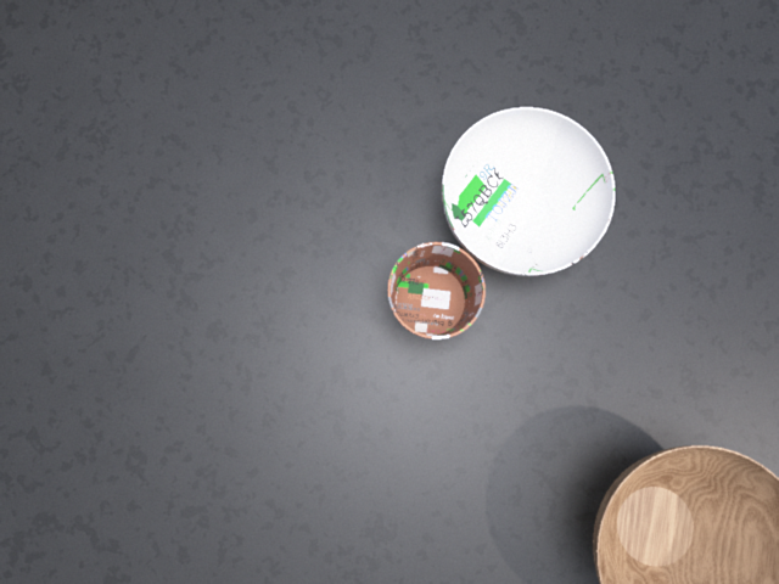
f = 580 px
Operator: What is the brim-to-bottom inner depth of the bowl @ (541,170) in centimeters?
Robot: 5.4
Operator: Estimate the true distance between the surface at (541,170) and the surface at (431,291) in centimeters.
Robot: 12.9
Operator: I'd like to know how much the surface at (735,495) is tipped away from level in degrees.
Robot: 58
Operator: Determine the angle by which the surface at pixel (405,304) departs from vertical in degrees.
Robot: 90
